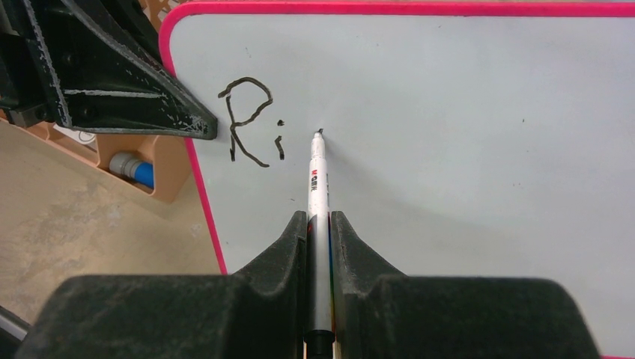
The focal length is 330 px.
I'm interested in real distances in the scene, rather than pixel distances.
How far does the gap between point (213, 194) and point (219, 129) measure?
53 millimetres

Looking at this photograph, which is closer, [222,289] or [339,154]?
[222,289]

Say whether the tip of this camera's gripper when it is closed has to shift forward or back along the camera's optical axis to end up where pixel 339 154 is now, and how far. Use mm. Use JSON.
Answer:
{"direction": "forward", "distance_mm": 56}

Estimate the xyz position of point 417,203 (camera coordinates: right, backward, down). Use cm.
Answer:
(6.4, -22.2, 1.2)

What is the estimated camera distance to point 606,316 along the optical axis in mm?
269

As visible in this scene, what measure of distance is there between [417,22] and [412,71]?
0.079 feet

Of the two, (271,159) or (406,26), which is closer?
(406,26)

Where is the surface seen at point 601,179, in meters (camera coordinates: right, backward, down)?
(0.172, -0.199, -0.004)

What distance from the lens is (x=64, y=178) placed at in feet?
1.39

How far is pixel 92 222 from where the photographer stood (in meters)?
0.40

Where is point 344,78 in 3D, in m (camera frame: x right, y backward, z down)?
(0.011, -0.179, -0.059)

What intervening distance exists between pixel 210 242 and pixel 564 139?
355 millimetres

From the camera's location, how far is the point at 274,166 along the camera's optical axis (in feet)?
0.71

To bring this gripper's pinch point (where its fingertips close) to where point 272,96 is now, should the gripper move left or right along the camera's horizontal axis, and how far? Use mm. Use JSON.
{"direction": "left", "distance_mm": 28}

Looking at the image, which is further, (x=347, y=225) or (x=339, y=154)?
(x=339, y=154)

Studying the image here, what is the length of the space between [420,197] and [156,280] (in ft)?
0.66

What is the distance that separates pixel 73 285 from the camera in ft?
0.12

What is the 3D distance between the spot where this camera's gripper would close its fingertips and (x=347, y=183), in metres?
0.07

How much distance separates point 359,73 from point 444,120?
0.184 feet

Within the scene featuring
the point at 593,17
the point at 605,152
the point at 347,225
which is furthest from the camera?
the point at 605,152

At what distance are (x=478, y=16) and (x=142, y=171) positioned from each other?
0.38 m

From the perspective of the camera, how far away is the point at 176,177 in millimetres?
391

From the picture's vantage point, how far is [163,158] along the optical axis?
35.5 cm

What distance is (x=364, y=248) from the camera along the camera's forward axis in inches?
3.87

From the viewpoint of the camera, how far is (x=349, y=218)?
0.23 m

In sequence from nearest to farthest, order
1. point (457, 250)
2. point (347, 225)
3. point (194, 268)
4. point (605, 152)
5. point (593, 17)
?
point (347, 225), point (593, 17), point (605, 152), point (457, 250), point (194, 268)

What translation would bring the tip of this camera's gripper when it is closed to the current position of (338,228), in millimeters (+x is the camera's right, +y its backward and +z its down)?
(7, 32, 0)
